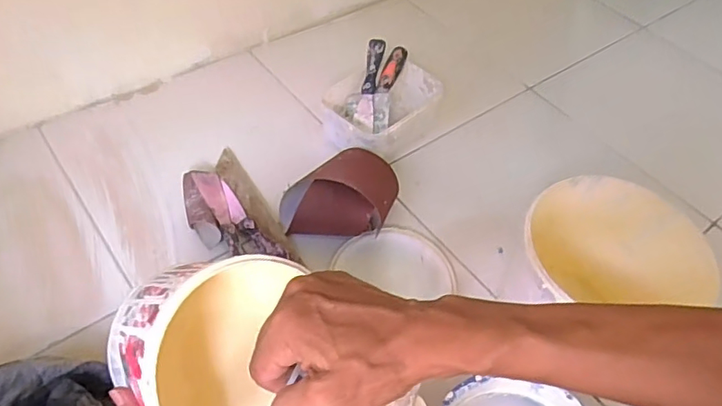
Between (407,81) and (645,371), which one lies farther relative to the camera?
(407,81)

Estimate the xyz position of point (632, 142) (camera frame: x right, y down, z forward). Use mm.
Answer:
(486, -108, 955)

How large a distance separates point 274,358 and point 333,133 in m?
0.61

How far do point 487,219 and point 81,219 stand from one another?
0.62 m

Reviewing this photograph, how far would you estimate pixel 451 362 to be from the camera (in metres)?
0.29

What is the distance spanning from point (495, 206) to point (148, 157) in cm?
57.5

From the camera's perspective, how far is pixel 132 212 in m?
0.81

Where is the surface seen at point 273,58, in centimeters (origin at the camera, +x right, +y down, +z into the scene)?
(-17.2, -28.4, 104.9)

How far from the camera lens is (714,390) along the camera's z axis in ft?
0.85

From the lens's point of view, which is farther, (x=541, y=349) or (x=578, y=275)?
(x=578, y=275)

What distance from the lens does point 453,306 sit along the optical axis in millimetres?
320

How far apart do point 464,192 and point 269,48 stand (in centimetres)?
48.9

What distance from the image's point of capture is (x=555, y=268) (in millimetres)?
781

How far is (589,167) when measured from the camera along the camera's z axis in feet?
3.12

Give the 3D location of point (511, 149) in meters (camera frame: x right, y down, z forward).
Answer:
(0.272, -0.097, 0.968)

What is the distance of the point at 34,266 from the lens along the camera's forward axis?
739 mm

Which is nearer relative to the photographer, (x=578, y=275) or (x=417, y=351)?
(x=417, y=351)

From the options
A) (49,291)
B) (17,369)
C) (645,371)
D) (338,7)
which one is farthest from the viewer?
(338,7)

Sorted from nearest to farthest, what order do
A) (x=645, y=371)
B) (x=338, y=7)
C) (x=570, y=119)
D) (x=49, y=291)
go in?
(x=645, y=371) → (x=49, y=291) → (x=570, y=119) → (x=338, y=7)

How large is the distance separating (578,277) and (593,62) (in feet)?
1.64

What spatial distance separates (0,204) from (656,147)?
1069mm

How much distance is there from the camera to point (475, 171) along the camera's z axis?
0.92 m

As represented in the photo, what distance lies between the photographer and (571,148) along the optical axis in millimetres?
975
